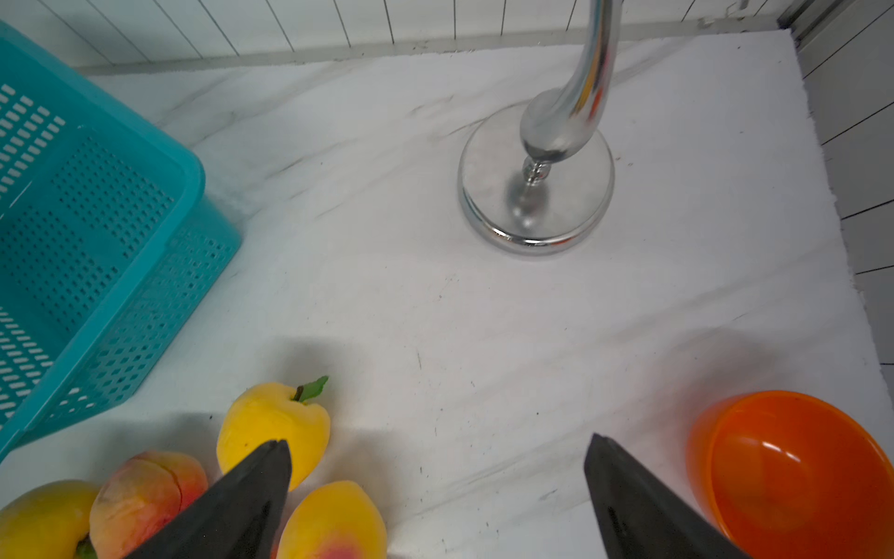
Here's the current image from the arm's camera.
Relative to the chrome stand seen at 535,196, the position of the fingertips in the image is lower.
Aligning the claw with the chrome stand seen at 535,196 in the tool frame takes 9.0 cm to the right and 2.2 cm up.
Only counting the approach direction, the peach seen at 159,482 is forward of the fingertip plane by 8.7 cm.
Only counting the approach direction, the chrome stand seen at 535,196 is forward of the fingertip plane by 22.9 cm.
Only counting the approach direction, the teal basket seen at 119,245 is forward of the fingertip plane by 25.7 cm.
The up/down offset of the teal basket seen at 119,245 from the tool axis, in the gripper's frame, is 3.5 cm down.
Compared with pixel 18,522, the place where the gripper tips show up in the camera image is higher.
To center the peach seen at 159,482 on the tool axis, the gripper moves 21.4 cm to the left and 15.1 cm down.
